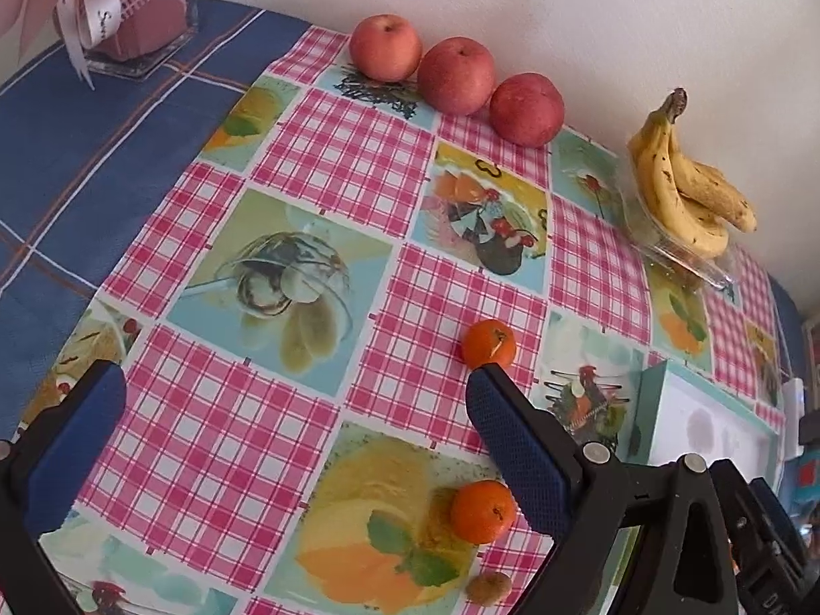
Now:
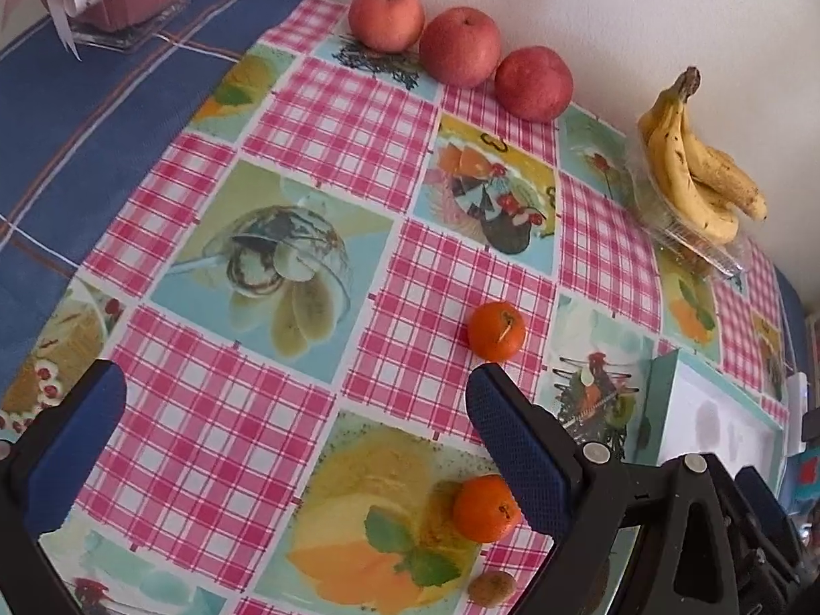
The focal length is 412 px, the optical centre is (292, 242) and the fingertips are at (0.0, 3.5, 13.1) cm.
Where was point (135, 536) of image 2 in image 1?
[151, 540]
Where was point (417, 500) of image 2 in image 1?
[416, 505]
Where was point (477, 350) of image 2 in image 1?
[471, 364]
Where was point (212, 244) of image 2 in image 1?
[223, 268]
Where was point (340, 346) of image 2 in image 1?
[343, 362]
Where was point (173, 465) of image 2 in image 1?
[188, 473]
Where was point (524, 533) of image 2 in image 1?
[518, 536]
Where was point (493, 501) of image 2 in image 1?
[487, 505]
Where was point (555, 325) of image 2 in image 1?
[546, 341]
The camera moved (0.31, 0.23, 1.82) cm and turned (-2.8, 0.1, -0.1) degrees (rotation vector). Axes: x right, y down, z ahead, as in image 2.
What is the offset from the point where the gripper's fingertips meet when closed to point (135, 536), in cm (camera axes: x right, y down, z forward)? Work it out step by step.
Same point in image 1: (151, 540)
Lens distortion: significant, but it mostly cancels in the depth
Without the rotation = (151, 540) rotated by (2.8, -0.1, 0.1) degrees = (154, 510)
Disparity in y = 510 − 536 = -26 px
Pixels from centre = 510 − 242 = 268 px
Depth = (focal length × move down − pixels from centre × move ahead) / disparity = (412 × 0.23 − 268 × 1.82) / (-26) = (94.76 − 487.76) / (-26) = -393 / (-26) = 15.1 cm
Right of the camera ≈ -7.6 cm
Down from the camera ≈ 14.2 cm
From the fingertips = (right, down, depth) − fingertips = (-7.6, 14.2, 15.1) − (0.0, 3.5, 13.1) = (-7.6, 10.7, 2.0) cm
Would the fingertips close on that exact spot? no
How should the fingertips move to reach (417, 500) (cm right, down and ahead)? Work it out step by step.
Same point in image 1: (416, 505)
Lens distortion: too large to triangulate
Depth by eye ≈ 17.8 cm
Right of the camera ≈ 6.6 cm
Down from the camera ≈ 13.5 cm
From the fingertips = (right, down, depth) − fingertips = (6.6, 13.5, 17.8) − (0.0, 3.5, 13.1) = (6.6, 10.0, 4.7) cm
Would the fingertips close on that exact spot? no
